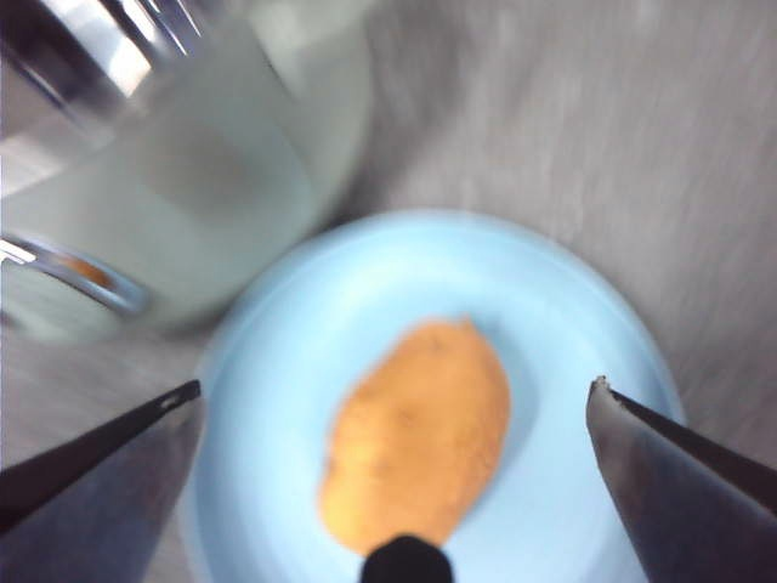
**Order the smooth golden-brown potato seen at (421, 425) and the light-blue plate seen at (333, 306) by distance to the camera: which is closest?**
the smooth golden-brown potato

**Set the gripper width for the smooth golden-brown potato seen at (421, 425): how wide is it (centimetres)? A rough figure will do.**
6 centimetres

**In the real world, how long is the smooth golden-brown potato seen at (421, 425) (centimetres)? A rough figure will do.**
9 centimetres

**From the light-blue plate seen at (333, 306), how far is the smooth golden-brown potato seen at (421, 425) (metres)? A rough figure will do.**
0.09 metres

